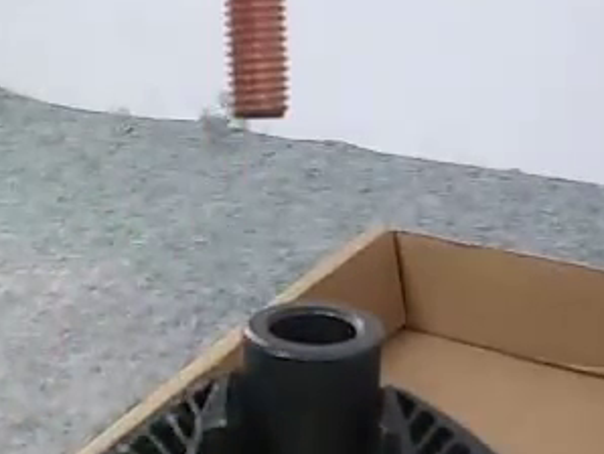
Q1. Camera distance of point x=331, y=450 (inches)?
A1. 4.2 inches.

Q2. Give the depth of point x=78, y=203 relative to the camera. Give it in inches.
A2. 18.5 inches.

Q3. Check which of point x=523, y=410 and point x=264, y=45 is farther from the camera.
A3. Point x=523, y=410.

